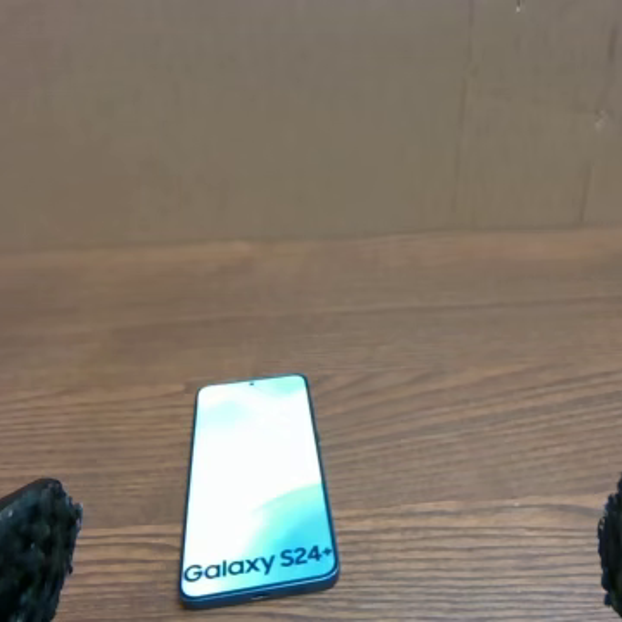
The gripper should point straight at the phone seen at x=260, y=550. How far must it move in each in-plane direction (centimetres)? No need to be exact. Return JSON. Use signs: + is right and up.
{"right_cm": -4, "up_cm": -15}
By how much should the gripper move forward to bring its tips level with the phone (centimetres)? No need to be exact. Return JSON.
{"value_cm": 12}
